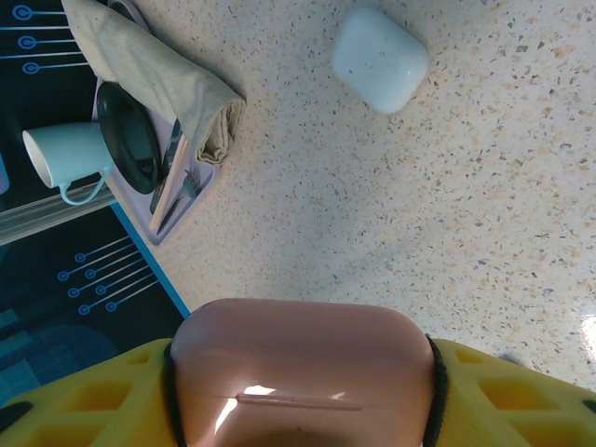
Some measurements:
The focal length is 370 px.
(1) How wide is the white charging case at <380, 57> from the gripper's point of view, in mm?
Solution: 57
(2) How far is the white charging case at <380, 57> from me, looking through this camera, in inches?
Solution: 7.9
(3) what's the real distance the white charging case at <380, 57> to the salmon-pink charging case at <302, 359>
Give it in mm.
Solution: 183
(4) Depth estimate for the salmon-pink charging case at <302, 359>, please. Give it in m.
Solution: 0.071
